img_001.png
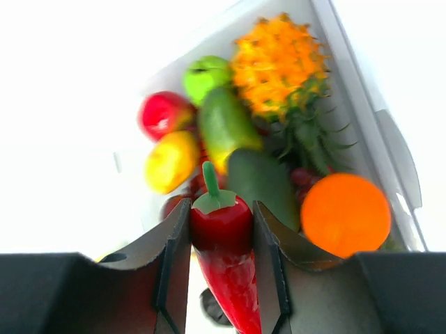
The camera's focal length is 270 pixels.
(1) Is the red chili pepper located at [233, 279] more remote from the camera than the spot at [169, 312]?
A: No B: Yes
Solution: B: Yes
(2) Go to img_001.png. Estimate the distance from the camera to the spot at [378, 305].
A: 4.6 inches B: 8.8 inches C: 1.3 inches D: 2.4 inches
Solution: C: 1.3 inches
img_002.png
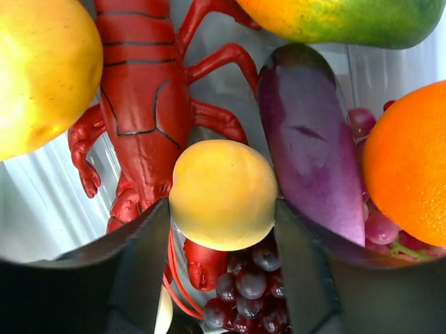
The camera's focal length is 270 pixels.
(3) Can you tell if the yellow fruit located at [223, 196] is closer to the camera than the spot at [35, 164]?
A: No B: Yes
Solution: B: Yes
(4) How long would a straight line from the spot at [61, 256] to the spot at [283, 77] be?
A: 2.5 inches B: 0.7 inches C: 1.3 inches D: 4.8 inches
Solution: D: 4.8 inches
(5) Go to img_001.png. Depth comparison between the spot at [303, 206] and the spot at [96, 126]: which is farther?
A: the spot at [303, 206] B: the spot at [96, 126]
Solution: B: the spot at [96, 126]
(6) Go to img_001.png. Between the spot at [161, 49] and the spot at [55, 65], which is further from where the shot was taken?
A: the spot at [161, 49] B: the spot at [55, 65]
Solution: B: the spot at [55, 65]
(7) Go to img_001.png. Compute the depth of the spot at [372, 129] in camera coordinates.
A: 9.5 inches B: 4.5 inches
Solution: A: 9.5 inches
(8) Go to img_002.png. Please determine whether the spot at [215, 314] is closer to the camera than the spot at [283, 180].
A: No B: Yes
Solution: A: No
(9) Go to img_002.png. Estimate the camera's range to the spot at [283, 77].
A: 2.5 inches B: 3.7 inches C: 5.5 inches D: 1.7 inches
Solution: C: 5.5 inches
